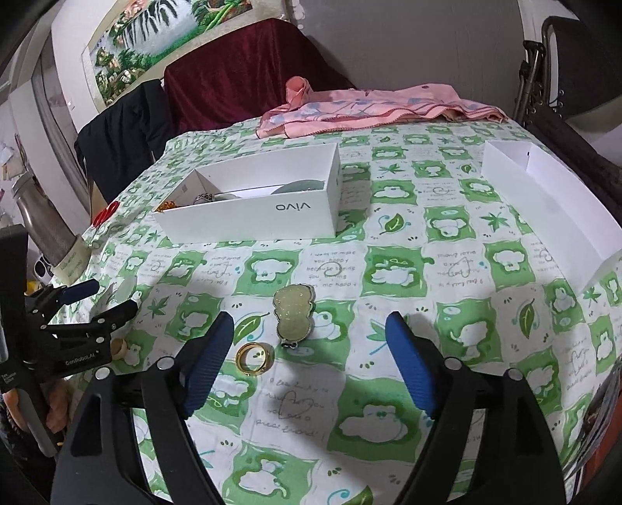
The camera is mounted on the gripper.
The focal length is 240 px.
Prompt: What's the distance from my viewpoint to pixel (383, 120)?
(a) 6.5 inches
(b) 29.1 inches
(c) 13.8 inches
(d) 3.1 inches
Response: c

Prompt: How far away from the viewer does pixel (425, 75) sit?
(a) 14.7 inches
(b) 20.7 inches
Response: b

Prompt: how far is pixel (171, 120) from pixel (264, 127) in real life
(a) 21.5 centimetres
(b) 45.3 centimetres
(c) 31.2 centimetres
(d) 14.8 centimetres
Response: b

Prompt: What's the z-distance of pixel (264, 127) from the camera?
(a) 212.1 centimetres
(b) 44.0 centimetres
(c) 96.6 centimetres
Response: b

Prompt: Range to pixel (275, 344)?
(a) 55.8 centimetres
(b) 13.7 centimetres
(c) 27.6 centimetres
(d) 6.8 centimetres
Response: b

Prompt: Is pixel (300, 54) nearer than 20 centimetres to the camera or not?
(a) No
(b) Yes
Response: a

